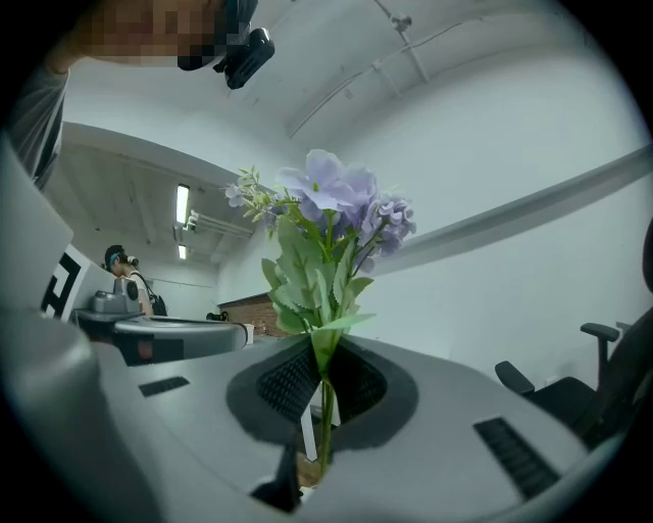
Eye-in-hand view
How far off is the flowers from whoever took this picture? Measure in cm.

11.2

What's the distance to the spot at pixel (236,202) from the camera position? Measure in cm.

14.4

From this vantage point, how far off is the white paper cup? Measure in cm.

Not in view.

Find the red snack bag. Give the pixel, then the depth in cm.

No red snack bag visible.

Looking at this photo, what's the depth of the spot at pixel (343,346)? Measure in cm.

8.4

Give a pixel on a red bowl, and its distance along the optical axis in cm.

Not visible.

